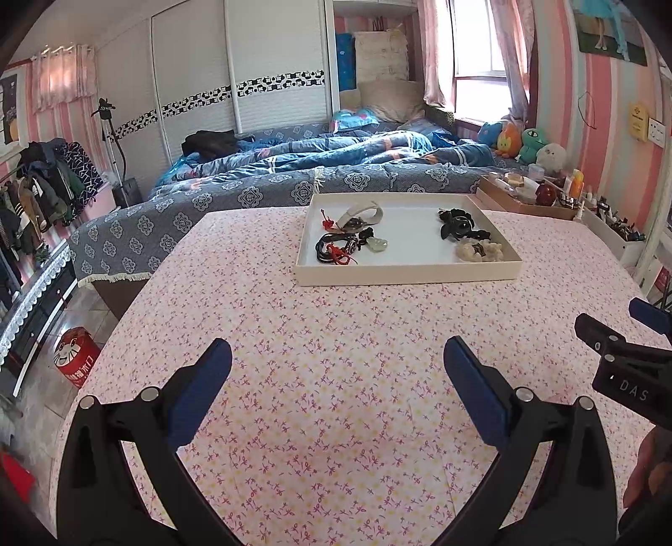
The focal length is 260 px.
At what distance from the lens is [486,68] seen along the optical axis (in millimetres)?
1282

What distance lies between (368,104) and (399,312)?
2501mm

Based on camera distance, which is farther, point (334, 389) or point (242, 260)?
point (242, 260)

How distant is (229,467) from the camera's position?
162mm

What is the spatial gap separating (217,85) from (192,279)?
270.5 cm

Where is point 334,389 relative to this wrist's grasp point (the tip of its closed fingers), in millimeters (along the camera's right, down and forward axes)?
(-1, 81, 98)

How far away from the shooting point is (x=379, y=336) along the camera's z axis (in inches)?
10.80

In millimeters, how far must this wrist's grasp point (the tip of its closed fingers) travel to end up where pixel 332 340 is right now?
150

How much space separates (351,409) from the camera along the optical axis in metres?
0.211

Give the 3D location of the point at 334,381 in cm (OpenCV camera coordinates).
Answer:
(-0.1, 11.0, 23.4)

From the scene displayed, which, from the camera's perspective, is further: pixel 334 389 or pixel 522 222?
pixel 522 222

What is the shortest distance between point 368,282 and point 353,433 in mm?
193

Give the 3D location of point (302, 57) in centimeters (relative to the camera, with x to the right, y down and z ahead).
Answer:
(-32.1, -206.0, 191.4)

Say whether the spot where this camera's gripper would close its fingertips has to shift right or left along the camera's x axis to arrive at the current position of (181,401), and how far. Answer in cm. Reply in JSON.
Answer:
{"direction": "left", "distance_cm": 4.9}

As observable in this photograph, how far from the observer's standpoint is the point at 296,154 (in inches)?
56.09

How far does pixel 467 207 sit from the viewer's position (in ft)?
1.592

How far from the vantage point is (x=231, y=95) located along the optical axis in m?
2.081

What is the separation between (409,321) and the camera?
0.946 feet

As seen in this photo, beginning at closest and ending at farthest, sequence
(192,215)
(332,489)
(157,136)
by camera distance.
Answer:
(332,489)
(192,215)
(157,136)

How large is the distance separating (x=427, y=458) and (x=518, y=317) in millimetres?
216

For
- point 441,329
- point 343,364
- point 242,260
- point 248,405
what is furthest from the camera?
point 242,260

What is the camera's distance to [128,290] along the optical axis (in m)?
0.940

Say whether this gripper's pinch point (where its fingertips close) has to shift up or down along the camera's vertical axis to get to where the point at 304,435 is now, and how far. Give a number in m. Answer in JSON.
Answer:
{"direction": "down", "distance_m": 0.111}

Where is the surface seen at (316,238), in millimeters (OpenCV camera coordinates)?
(-32, -49, 433)

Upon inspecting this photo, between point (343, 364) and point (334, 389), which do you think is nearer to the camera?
point (334, 389)

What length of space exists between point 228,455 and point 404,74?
9.946ft

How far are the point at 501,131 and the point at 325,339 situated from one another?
1.570 meters
